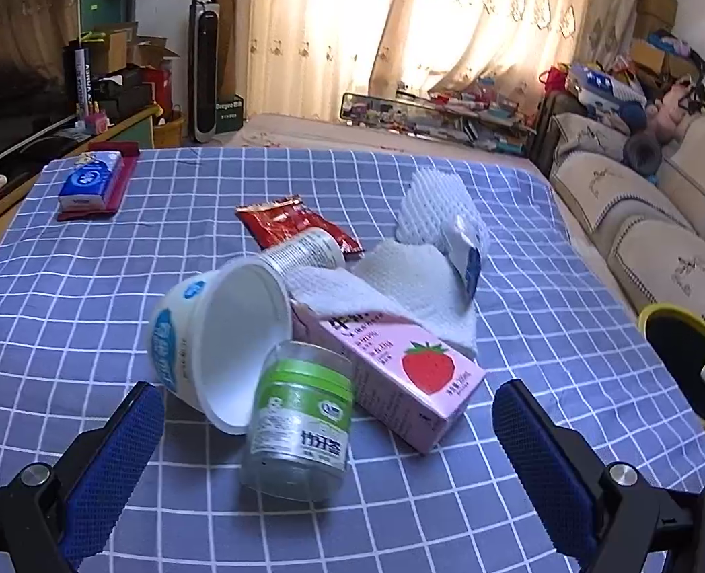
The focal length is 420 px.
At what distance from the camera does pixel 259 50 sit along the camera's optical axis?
2464mm

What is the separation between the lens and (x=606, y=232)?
1493 mm

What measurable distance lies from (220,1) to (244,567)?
2.852 m

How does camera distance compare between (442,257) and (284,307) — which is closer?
(284,307)

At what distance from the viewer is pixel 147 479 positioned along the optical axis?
0.594ft

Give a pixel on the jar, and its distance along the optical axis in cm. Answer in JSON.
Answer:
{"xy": [300, 424], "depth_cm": 17.6}

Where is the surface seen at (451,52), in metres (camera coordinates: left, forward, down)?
(-0.690, 2.427, -1.564)

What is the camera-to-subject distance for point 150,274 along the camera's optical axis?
30.5cm

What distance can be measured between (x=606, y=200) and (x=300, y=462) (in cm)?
181.6

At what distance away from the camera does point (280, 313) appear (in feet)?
0.787

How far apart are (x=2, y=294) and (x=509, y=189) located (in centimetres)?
57.8

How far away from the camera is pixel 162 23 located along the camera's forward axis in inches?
74.14

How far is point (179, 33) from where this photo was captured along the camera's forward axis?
1952 mm

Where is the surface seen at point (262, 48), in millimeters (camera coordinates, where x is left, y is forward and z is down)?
(592, 2453, -1630)

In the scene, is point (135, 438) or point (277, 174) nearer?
point (135, 438)

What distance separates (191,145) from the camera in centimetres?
222.2

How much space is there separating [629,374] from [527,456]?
0.287m

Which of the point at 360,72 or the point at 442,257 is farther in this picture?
the point at 360,72
